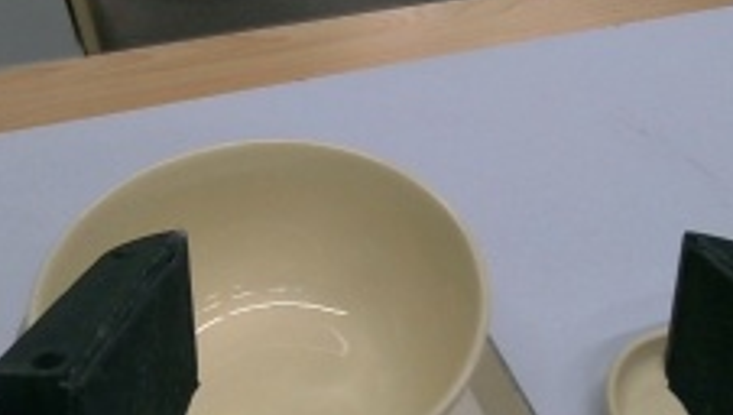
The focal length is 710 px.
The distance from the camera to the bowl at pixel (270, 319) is 25.8cm.
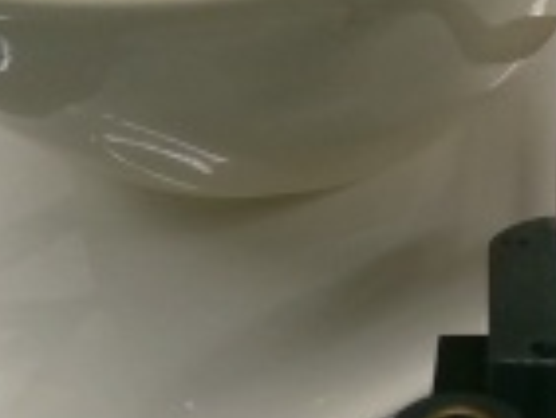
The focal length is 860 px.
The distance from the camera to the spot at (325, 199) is 14.7cm.
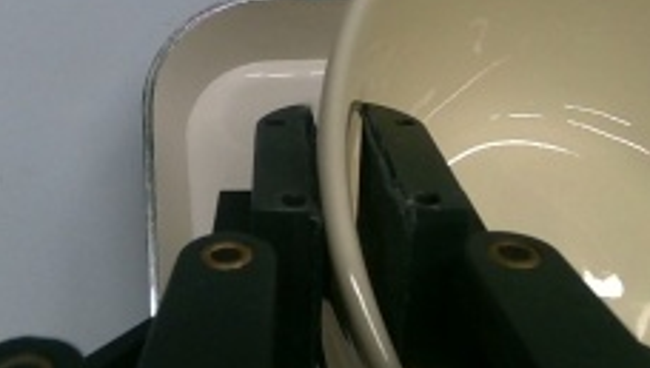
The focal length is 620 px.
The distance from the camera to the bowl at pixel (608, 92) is 13.9cm.
